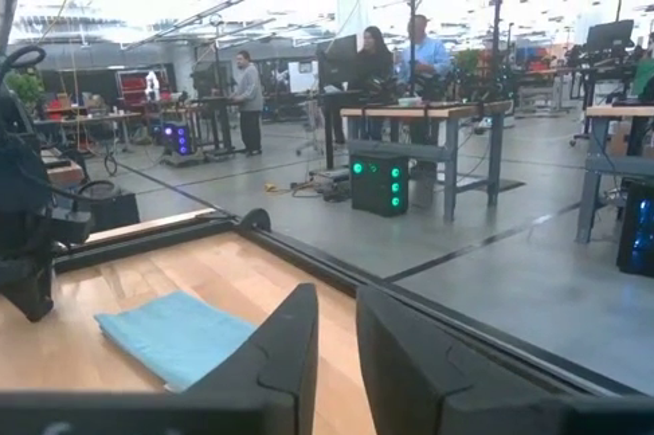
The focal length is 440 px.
How far does the arm still need to advance before the fingertips are even with the teal cloth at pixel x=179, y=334, in inches?

around 11.7 inches

how far sideways is the teal cloth from the tool tip
Measure in inches.

5.1 inches left

